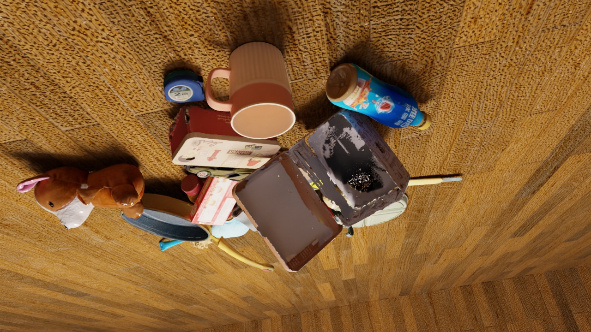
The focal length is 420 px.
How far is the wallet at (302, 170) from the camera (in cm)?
87.7
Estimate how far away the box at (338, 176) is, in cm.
72.3
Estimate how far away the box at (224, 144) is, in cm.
70.5
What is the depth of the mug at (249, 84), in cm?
57.0
